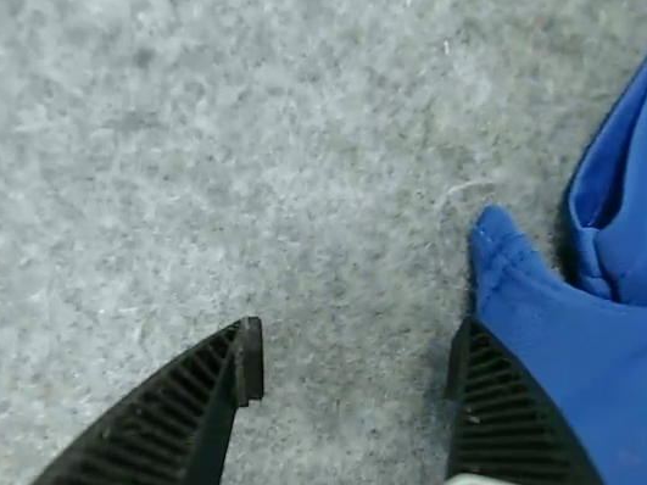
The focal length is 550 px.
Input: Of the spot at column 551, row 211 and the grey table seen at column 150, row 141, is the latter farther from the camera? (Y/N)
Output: N
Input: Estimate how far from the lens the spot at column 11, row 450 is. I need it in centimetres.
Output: 13.3cm
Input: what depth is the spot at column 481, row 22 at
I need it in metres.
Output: 0.133m
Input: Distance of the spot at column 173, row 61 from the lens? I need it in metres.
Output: 0.122m
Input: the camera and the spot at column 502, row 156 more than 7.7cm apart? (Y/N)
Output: Y
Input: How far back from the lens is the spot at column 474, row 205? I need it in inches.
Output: 5.6in
